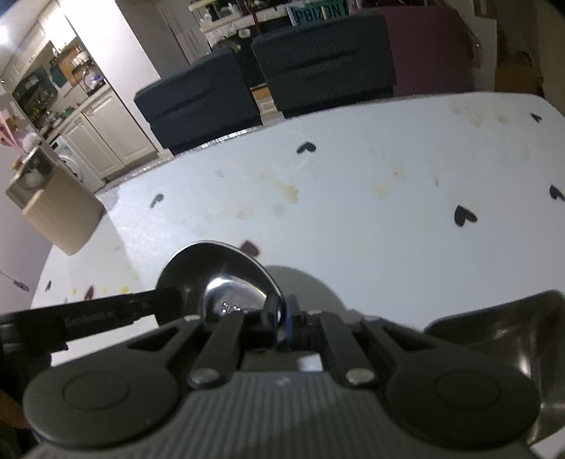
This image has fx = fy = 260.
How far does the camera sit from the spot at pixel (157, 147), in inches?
81.1 inches, roughly.
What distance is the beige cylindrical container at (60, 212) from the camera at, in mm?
I'd say 341 millimeters.
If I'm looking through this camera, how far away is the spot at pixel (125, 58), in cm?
Its depth is about 132.2 centimeters.
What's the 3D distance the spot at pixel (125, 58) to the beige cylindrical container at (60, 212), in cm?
I'd say 181.0 centimeters.
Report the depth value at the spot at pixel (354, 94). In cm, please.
Roughly 66.3 centimeters from the viewpoint.
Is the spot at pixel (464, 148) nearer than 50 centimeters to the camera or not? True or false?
true
